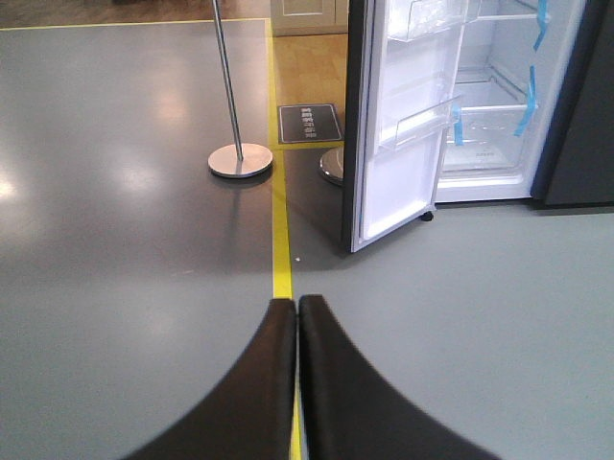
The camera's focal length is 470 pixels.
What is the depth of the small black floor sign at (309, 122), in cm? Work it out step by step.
Real span ≈ 28.8 cm
Edge pixels: (279, 124), (338, 121)
Span in the image = sqrt((338 - 279)^2 + (124 - 121)^2) = 59 px
Distance from the camera = focal length * real span / span in the image = 470 * 28.8 / 59 = 229.4 cm
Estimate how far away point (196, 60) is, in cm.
321.0
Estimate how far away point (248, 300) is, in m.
1.351
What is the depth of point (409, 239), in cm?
155.0
